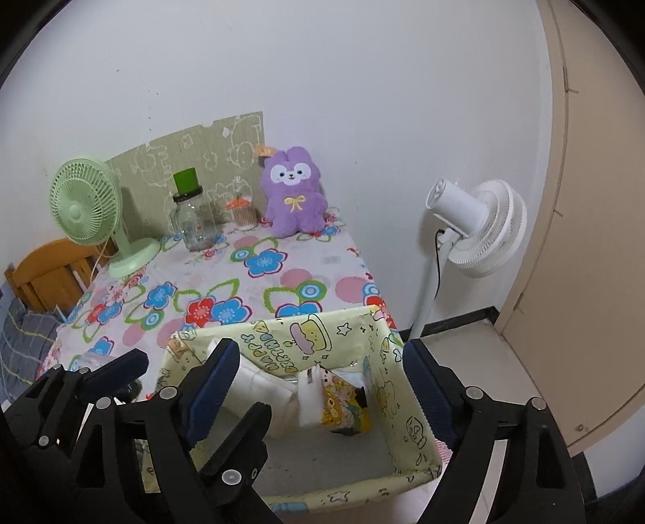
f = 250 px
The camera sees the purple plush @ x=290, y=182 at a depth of 50.5 cm.
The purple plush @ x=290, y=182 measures 12.0 cm across.
